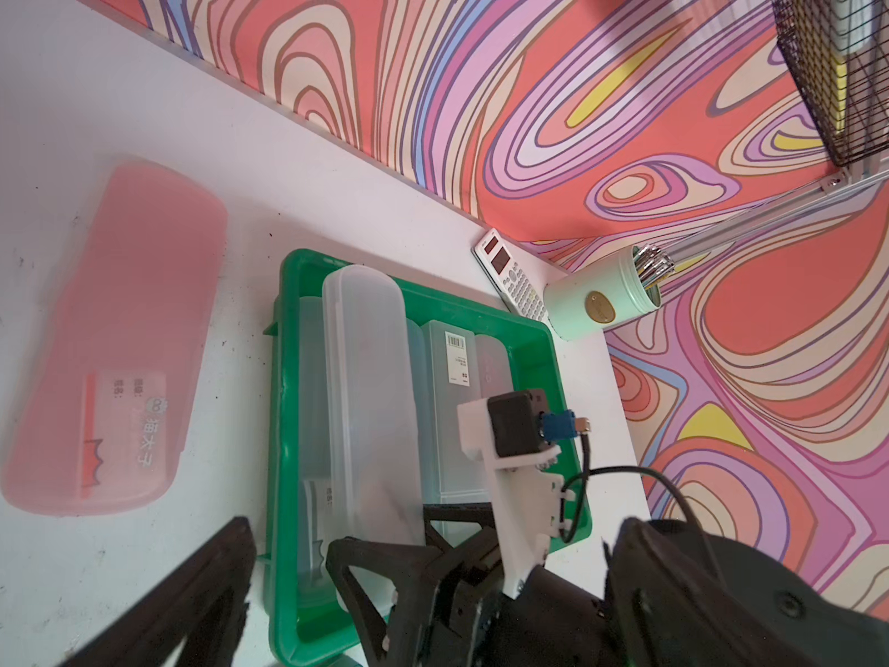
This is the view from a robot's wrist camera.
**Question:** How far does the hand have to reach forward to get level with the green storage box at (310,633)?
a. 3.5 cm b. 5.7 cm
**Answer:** b. 5.7 cm

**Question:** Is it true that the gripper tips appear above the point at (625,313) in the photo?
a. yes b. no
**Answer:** b. no

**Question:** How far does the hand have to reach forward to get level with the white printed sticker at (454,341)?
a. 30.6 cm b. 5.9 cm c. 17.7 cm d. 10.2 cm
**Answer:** a. 30.6 cm

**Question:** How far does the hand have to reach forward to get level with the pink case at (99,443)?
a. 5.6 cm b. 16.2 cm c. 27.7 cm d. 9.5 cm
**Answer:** d. 9.5 cm

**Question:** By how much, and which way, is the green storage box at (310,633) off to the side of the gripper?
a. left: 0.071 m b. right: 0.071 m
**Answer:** a. left: 0.071 m

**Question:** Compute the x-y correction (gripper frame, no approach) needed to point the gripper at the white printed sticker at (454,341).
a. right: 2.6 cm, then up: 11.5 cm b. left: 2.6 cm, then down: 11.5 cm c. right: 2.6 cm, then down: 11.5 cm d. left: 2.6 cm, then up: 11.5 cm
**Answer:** c. right: 2.6 cm, then down: 11.5 cm

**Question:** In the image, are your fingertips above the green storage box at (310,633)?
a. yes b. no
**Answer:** a. yes

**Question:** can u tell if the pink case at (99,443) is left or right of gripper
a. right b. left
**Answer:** b. left

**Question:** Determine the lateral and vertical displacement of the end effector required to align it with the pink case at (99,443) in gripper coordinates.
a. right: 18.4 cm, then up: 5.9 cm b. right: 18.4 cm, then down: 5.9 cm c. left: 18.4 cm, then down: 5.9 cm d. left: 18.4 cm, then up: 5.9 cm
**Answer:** c. left: 18.4 cm, then down: 5.9 cm

